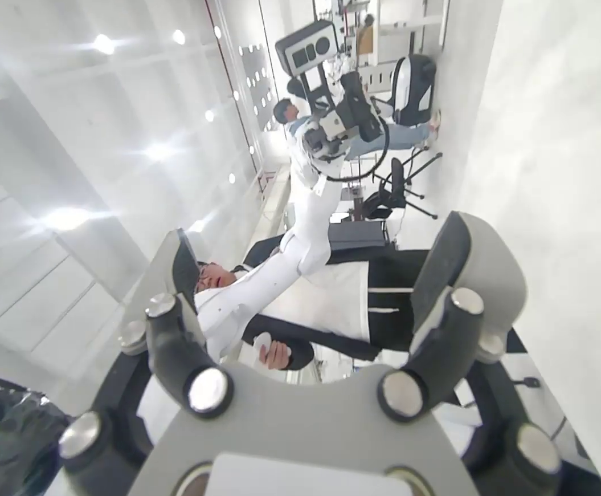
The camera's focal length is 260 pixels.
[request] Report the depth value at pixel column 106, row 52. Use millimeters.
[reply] Somewhere near 3072 mm.
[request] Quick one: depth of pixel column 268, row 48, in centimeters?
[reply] It's roughly 503.6 cm from the lens.
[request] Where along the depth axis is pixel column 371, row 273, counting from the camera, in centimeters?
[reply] It's about 94.5 cm away.
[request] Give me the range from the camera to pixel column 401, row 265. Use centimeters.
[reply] The depth is 92.7 cm.
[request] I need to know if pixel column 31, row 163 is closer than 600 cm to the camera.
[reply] yes
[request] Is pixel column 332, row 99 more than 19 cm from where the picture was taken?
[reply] yes
